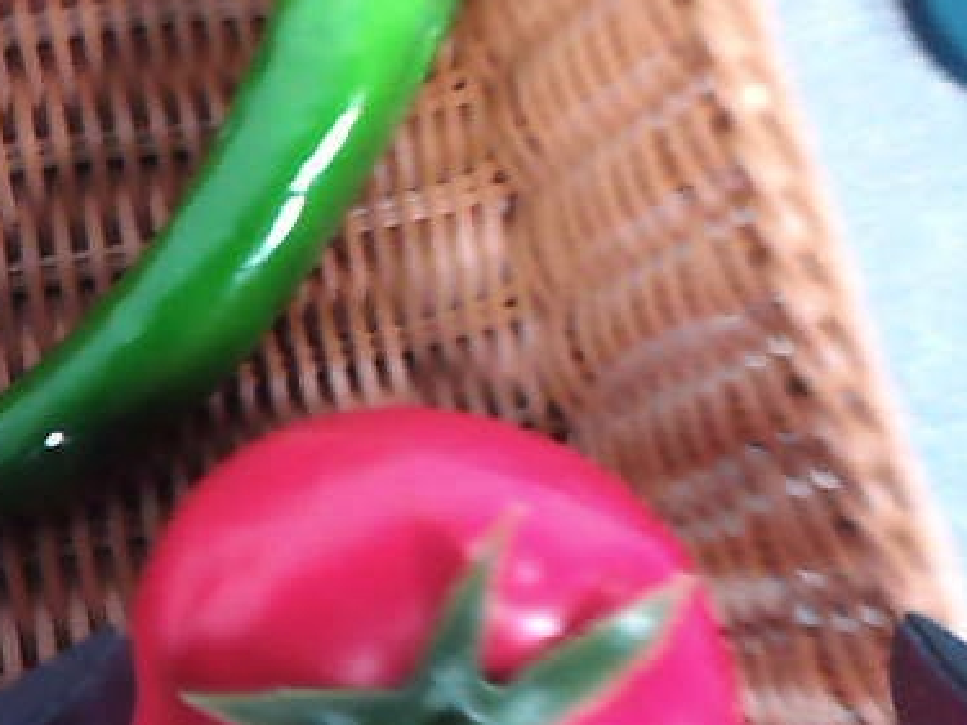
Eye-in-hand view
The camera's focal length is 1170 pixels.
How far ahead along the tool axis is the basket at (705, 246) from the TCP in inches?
about 2.8 inches
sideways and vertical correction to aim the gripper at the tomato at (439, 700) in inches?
left: 0.4 inches, down: 0.3 inches
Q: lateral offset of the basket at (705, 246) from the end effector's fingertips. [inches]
right: 1.1 inches
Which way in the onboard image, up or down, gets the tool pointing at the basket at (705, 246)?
up
